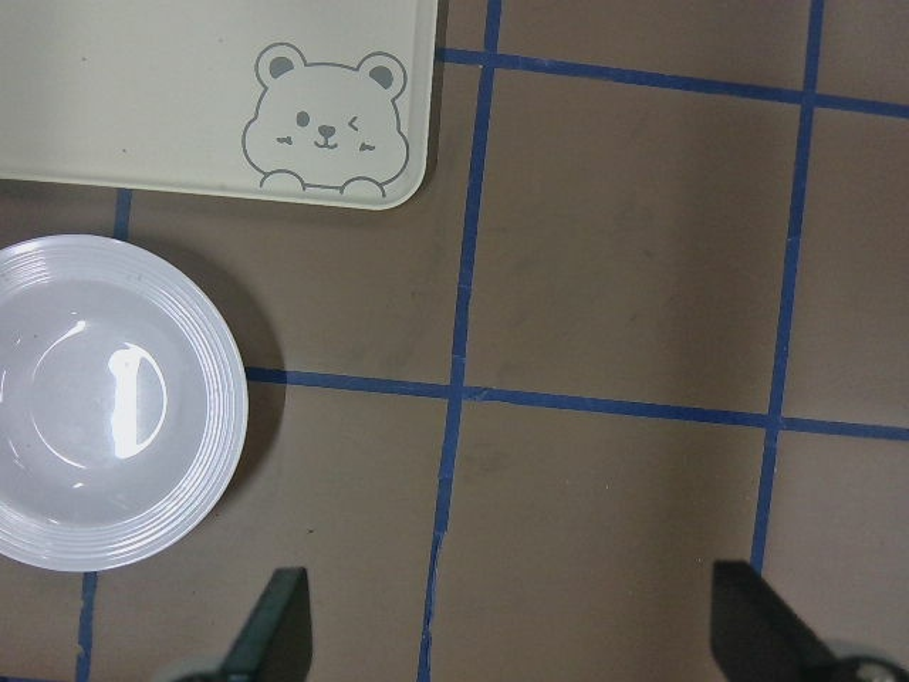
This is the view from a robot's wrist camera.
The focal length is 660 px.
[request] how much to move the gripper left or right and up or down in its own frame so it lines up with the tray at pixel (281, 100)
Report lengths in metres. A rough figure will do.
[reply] Left 0.14 m, up 0.20 m.
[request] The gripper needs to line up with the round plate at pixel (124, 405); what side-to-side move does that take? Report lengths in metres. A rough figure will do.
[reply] Left 0.25 m.
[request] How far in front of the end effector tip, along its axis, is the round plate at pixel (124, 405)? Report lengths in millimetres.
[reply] Roughly 303 mm.
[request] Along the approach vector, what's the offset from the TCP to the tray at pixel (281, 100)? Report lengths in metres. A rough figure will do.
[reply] Roughly 0.32 m.
